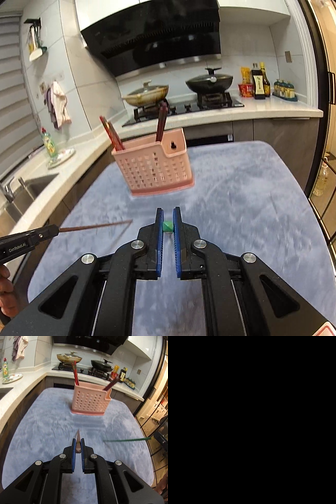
Measure the straight-line distance from the point at (37, 399) to the blue-covered desk near (39, 426). In inches, please. No need to be exact. Number only.

8

Which has the larger depth value, the pink utensil holder near (89, 400) or the blue-covered desk near (39, 426)?

pink utensil holder

Between the point at (83, 387) and the point at (67, 408), which is at greater depth?

point at (67, 408)

Depth-wise, how much farther is the point at (37, 399) than the point at (40, 433) in inches? No need to be exact. Number only.

5

